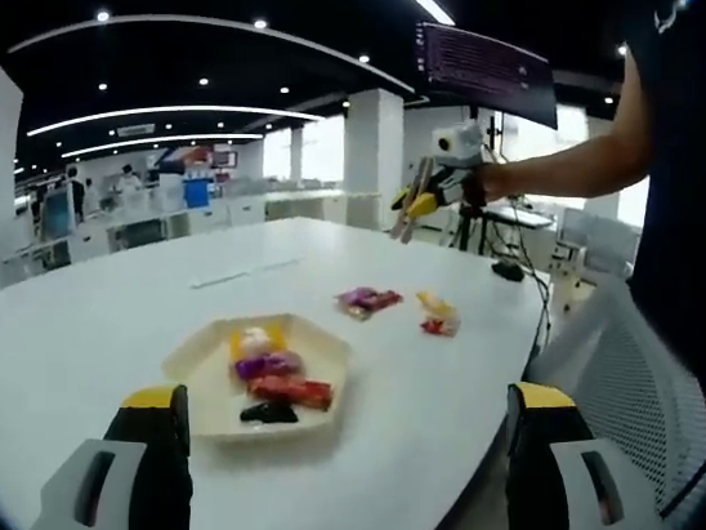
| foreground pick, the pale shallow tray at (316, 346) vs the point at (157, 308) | the pale shallow tray at (316, 346) |
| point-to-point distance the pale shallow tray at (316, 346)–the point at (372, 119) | 4.47 m |
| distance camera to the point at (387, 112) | 4.02 m |
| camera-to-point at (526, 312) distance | 0.45 m |
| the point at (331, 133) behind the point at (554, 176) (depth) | 4.72 m |
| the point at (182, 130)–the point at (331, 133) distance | 3.60 m |
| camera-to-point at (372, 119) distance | 4.02 m |
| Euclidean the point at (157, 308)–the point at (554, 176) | 0.73 m |
